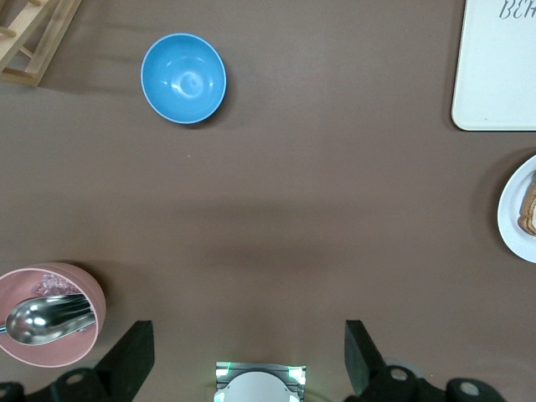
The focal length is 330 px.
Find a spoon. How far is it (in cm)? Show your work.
Pixel: (46, 318)
Edge pixels: (41, 297), (55, 341)
Size in the image = √((55 - 41)² + (341 - 297)²) = 46 px
Real size ≈ 8.8 cm
Depth = focal length · real size / size in the image = 330 · 8.8 / 46 = 63.1 cm
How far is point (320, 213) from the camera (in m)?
0.609
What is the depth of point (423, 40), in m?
0.533
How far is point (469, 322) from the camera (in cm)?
66.4
